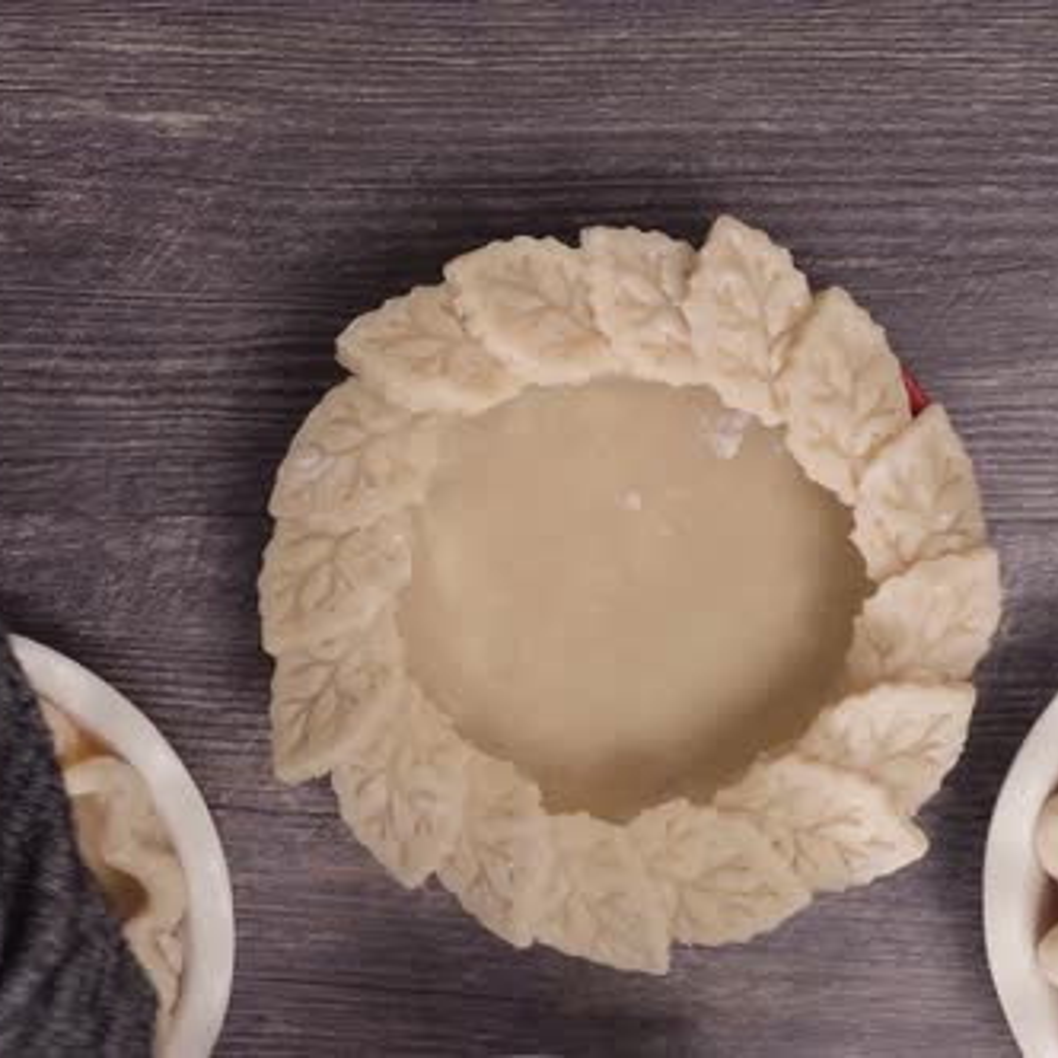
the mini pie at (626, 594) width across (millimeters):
142
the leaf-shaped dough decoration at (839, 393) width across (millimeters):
24
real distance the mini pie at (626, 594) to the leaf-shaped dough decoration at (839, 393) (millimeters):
61
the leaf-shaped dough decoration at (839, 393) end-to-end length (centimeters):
4.0
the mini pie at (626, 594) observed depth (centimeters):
57.8
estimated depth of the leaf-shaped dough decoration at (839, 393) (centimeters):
55.5
